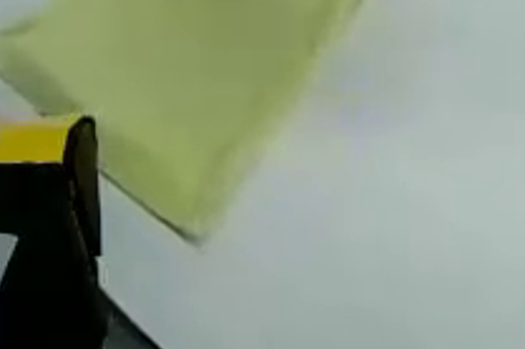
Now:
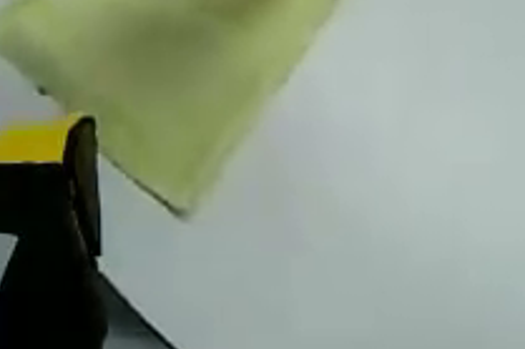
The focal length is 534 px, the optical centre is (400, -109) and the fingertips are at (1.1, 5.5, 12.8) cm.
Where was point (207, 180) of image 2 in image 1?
[219, 206]
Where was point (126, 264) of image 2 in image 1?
[134, 289]
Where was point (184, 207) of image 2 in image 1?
[196, 234]
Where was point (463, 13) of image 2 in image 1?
[473, 36]
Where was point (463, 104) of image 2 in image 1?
[475, 125]
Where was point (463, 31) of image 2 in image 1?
[473, 53]
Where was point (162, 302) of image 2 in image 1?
[172, 326]
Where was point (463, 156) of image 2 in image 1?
[475, 176]
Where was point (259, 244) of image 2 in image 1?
[273, 269]
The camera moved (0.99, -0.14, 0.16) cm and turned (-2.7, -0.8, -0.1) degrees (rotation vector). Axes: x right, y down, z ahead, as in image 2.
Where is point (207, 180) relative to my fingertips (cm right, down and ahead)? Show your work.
Same point in image 1: (219, 206)
Lens distortion: large, but it mostly cancels out here
With the camera's turn undone = (219, 206) rotated by (2.7, 0.8, 0.1) degrees = (231, 171)
Shift in x = 231 − 207 = 24 px
Pixels from centre = 231 − 400 = -169 px
Depth = (focal length × move right − pixels from centre × move ahead) ÷ shift = (534 × 0.99 − (-169) × 0.16) ÷ 24 = (528.66 − (-27.04)) ÷ 24 = 555.7 ÷ 24 = 23.2 cm
Right of the camera ≈ -9.9 cm
Down from the camera ≈ 14.9 cm
Offset = (right, down, depth) − fingertips = (-9.9, 14.9, 23.2) − (1.1, 5.5, 12.8) = (-11.0, 9.4, 10.4) cm
Would closing now pinch that exact spot? no
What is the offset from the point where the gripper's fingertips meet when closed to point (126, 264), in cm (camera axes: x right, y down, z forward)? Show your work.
Same point in image 1: (134, 289)
Lens distortion: too large to triangulate
Estimated depth ≈ 19.9 cm
Right of the camera ≈ -14.2 cm
Down from the camera ≈ 19.4 cm
Offset = (right, down, depth) − fingertips = (-14.2, 19.4, 19.9) − (1.1, 5.5, 12.8) = (-15.3, 13.9, 7.1) cm
Would closing now pinch that exact spot? no
